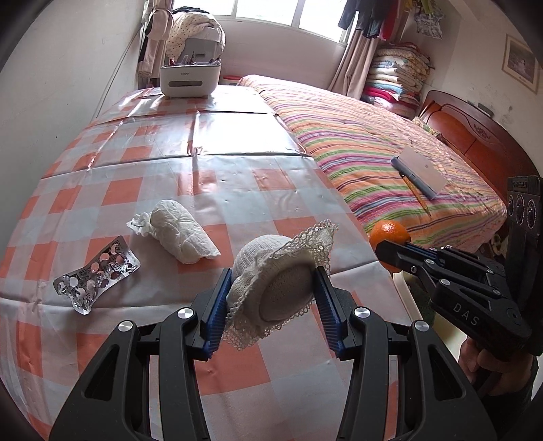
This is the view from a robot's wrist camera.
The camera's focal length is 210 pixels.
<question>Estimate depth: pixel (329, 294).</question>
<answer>About 9.2cm</answer>
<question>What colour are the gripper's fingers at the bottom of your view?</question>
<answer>Black</answer>
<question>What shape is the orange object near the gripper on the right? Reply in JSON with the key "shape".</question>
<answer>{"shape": "round"}</answer>
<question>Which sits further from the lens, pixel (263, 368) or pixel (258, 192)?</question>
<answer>Pixel (258, 192)</answer>
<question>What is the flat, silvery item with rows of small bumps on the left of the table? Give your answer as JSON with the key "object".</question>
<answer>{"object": "blister pack"}</answer>
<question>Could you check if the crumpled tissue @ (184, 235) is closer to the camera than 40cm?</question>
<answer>Yes</answer>
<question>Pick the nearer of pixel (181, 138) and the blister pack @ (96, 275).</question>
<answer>The blister pack @ (96, 275)</answer>
